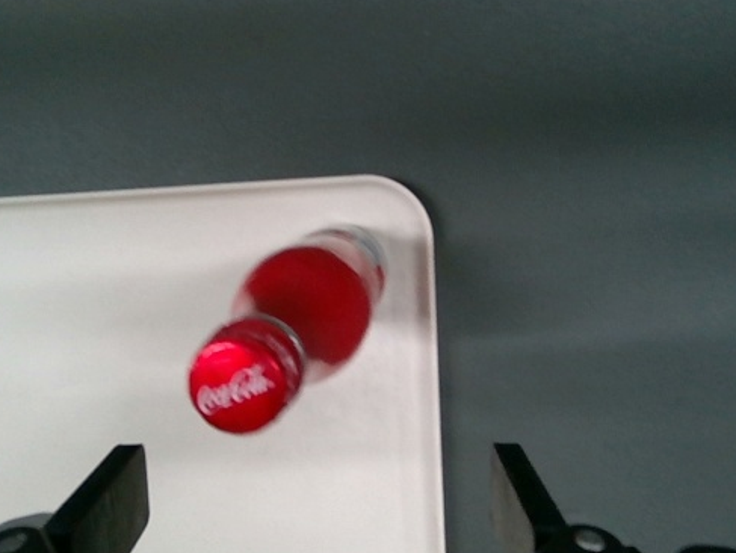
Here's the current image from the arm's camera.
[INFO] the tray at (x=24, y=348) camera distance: 345 mm
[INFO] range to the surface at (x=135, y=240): 330 mm
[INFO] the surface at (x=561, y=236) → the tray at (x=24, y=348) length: 319 mm
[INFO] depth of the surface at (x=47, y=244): 334 mm
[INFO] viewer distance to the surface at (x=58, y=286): 338 mm
